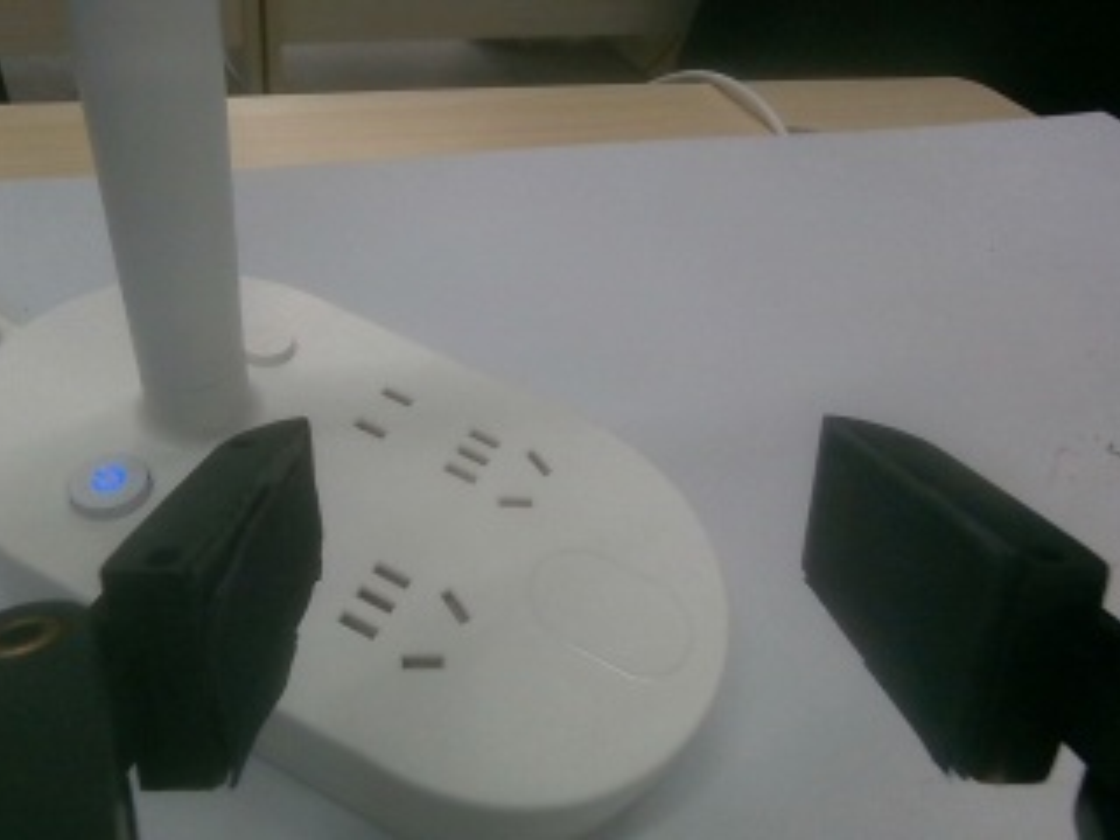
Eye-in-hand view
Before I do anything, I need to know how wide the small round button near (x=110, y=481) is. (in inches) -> Just about 0.6 in.
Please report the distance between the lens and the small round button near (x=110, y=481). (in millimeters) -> 154 mm, roughly.
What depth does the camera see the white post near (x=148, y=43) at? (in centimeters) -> The depth is 10.9 cm.
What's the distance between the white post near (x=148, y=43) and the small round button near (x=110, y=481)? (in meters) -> approx 0.085 m
